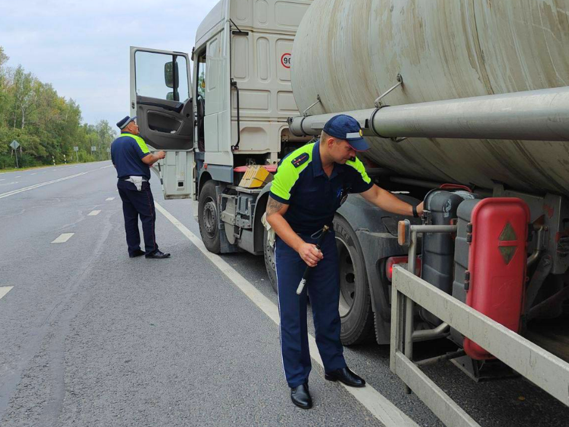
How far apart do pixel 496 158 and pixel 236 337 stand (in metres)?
2.52

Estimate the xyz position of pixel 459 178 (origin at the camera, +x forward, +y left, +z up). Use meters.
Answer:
(3.25, -1.06, 0.21)

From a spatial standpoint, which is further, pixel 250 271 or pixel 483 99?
pixel 250 271

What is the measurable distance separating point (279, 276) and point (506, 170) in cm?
143

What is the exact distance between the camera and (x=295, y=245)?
3002 millimetres

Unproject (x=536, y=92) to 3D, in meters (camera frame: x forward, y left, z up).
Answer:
(2.05, -0.97, 0.47)

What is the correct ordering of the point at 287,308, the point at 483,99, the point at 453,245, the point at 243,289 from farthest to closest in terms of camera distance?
the point at 243,289
the point at 287,308
the point at 453,245
the point at 483,99

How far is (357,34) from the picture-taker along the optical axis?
3.49 metres

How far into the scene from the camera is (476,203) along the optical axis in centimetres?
254

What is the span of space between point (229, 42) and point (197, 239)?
12.1 feet

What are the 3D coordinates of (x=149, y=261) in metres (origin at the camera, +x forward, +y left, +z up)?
(7.29, 1.85, -0.65)

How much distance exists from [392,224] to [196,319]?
7.05ft

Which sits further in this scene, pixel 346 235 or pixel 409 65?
pixel 346 235

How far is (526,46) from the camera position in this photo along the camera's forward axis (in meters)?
2.16

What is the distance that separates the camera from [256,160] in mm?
6746

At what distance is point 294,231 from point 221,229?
3.96 m

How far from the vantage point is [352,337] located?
152 inches

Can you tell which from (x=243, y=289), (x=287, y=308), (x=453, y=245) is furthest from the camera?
(x=243, y=289)

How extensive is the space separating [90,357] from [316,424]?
6.18 ft

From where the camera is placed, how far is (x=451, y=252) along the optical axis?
2752 mm

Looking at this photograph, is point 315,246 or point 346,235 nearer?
point 315,246

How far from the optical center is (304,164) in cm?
307

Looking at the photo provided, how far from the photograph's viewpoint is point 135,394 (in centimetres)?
336
